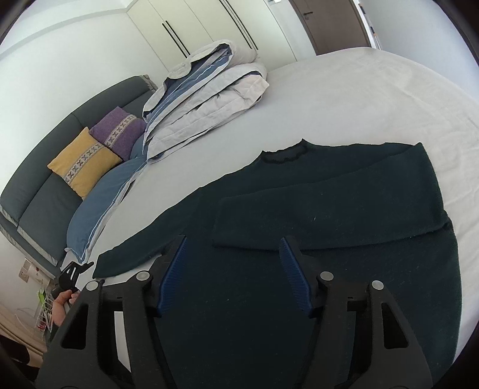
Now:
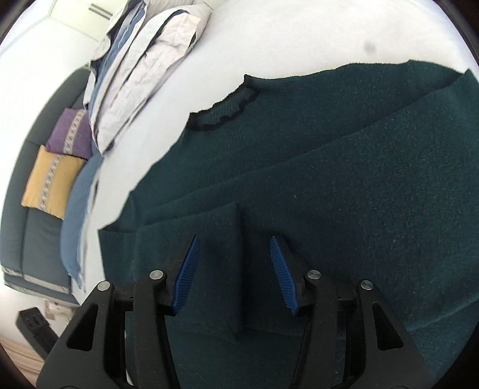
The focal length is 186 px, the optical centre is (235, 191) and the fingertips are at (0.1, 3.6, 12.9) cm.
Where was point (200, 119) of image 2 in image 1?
[269, 156]
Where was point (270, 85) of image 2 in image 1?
[315, 150]
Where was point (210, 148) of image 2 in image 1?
[275, 172]
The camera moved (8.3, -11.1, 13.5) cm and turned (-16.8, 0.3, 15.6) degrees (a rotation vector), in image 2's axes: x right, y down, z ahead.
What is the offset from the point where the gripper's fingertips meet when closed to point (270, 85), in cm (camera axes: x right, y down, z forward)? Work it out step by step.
Match in image 1: (315, 150)
Lens distortion: too large to triangulate
Depth by eye ≈ 15.9 cm
Right of the camera ≈ 3.5 cm
Down from the camera ≈ -10.5 cm
From the fingertips = (right, down, depth) - fingertips = (3.5, -10.5, 15.9) - (0.1, 3.6, 12.9) = (3.4, -14.1, 3.0) cm
Between the fingers? no
